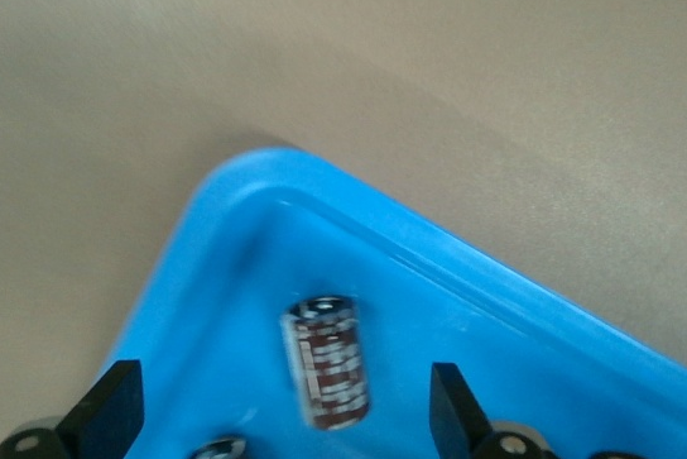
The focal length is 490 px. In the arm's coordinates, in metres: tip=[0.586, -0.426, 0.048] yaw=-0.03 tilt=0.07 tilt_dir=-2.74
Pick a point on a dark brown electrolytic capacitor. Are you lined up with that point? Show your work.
Dark brown electrolytic capacitor: at (326, 361)
Where the gripper would land: (294, 359)
Error right in the image ≈ 0.012 m
Error up in the image ≈ 0.000 m
Image right, in the arm's axes = (cos(yaw), sin(yaw)) = (cos(-0.03), sin(-0.03)) = (1.000, -0.030)
Image up, in the arm's axes = (-sin(yaw), cos(yaw)) = (0.030, 1.000)
Move = error right × image right + error up × image up = 0.012 × (1.000, -0.030) + 0.000 × (0.030, 1.000) = (0.012, 0.000) m
New position = tip + move = (0.586, -0.426) + (0.012, 0.000) = (0.598, -0.426) m
Distance to move = √(0.012² + 0.000²) = 0.012 m
Lined up (within 0.02 m)? 0.012 < 0.02, so yes
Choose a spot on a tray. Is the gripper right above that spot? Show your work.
Tray: at (238, 237)
Where the gripper would land: (294, 359)
Error right in the image ≈ -0.024 m
Error up in the image ≈ 0.045 m
Image right, in the arm's axes = (cos(yaw), sin(yaw)) = (cos(-0.03), sin(-0.03)) = (1.000, -0.030)
Image up, in the arm's axes = (-sin(yaw), cos(yaw)) = (0.030, 1.000)
Move = error right × image right + error up × image up = -0.024 × (1.000, -0.030) + 0.045 × (0.030, 1.000) = (-0.023, 0.046) m
New position = tip + move = (0.586, -0.426) + (-0.023, 0.046) = (0.563, -0.380) m
Distance to move = √((-0.023)² + 0.046²) = 0.051 m
Lined up (within 0.02 m)? 0.051 ≥ 0.02, so no
